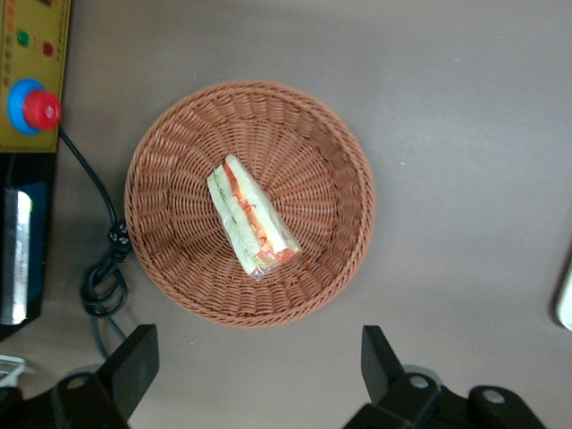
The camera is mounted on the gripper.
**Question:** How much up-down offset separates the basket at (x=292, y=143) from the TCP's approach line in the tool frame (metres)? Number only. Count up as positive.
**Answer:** 0.100

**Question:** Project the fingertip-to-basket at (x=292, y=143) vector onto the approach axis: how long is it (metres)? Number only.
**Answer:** 0.287

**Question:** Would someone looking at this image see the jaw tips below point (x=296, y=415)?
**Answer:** no

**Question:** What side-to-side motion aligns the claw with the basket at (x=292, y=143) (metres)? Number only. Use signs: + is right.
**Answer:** 0.019

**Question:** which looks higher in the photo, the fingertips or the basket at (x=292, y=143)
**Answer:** the basket at (x=292, y=143)

